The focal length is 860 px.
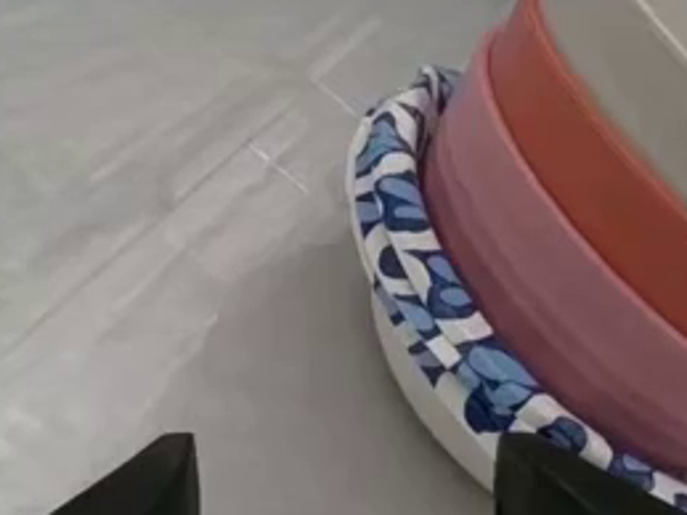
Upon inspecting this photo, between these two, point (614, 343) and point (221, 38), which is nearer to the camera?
point (614, 343)

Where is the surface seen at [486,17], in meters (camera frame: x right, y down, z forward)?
(0.091, -0.156, 0.587)

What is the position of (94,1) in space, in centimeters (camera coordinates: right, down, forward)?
(-9.0, -9.1, 30.8)

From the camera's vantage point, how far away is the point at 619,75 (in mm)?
200

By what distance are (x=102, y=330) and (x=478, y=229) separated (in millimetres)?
100

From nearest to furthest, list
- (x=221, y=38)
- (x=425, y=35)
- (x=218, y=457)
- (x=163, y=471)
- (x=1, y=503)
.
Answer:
(x=163, y=471), (x=1, y=503), (x=218, y=457), (x=221, y=38), (x=425, y=35)

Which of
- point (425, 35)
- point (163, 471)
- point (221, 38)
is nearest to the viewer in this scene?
point (163, 471)

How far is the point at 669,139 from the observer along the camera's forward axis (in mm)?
193

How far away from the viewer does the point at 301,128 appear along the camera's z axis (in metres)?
0.333

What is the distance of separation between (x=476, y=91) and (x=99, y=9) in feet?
0.479

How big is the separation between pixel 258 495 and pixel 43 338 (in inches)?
2.52

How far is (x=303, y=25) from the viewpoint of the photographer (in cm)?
39.9

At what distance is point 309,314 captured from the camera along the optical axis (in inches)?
10.26

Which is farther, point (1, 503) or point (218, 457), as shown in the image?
point (218, 457)

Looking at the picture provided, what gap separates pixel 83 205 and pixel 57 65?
5.8 cm

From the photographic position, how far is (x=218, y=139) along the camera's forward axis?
29.5 cm

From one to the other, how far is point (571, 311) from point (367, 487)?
0.230 ft

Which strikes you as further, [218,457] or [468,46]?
[468,46]

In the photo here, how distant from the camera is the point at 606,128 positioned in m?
0.201

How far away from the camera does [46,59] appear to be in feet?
0.877

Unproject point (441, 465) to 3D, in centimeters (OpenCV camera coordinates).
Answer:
(2.9, 6.3, 25.7)

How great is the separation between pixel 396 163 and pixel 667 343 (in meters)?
0.088

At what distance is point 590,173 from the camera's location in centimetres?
20.4
